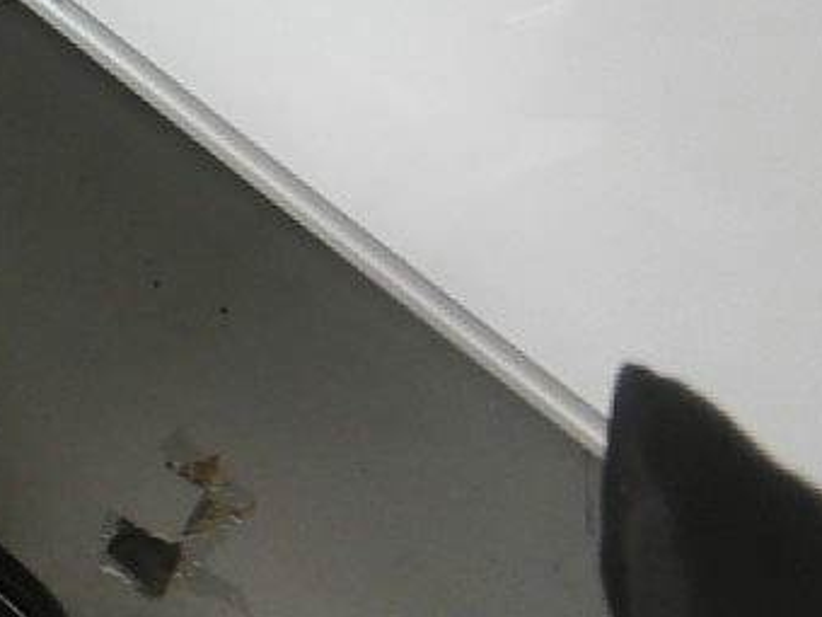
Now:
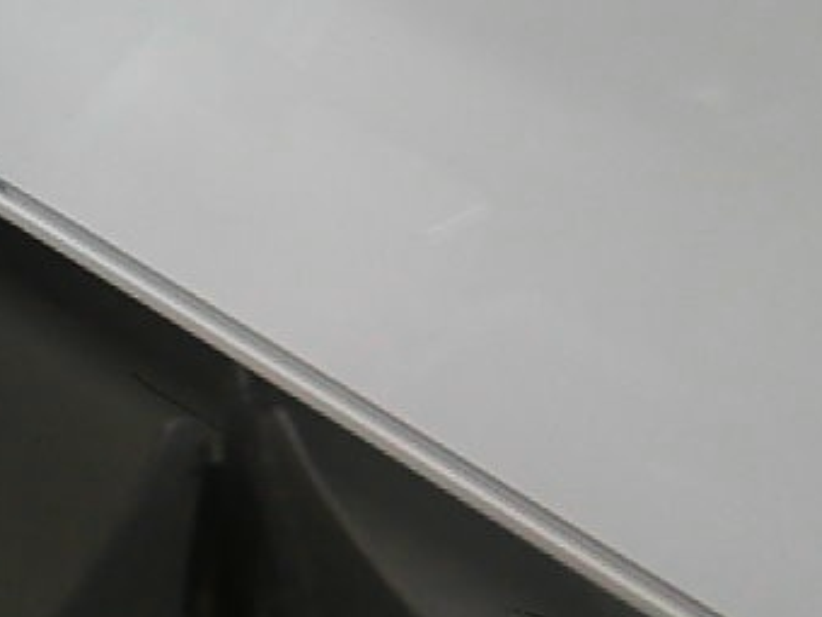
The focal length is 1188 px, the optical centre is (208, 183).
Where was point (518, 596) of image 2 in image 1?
hidden
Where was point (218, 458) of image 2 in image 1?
on the gripper
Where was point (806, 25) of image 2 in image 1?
out of view
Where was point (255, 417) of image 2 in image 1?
on the gripper
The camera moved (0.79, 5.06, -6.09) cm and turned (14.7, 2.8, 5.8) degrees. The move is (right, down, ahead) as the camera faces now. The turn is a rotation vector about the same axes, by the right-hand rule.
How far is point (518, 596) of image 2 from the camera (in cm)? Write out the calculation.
Same point in image 1: hidden, so can't triangulate
Depth ≈ 113.4 cm
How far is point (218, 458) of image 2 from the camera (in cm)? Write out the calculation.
Same point in image 1: it moves with the camera, so can't triangulate
Depth ≈ 10.2 cm
